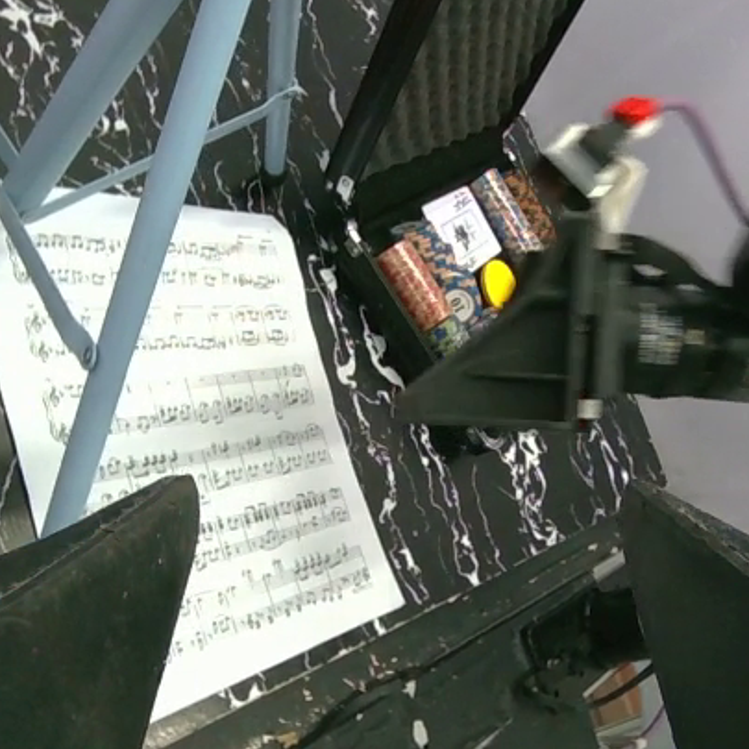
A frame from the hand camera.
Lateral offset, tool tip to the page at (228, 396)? Left: 11.6 cm.
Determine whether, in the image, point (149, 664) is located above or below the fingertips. Below.
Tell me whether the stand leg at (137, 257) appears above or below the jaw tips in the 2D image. Above.
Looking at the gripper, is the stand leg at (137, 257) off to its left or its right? Left.
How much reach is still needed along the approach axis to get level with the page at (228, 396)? 21.2 cm.
